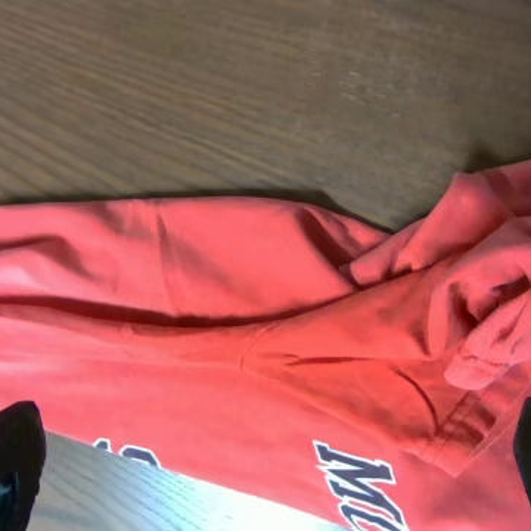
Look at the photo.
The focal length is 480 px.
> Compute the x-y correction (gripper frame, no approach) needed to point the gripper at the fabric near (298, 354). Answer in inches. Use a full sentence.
It's 0.4 in to the right and 3.1 in down in the gripper's frame.
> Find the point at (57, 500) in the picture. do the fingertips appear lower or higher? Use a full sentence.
The fingertips are higher in the picture.
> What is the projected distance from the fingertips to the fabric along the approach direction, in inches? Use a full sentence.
The remaining forward travel before the fingers are even with the fabric is 5.5 in.
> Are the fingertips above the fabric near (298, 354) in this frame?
No.
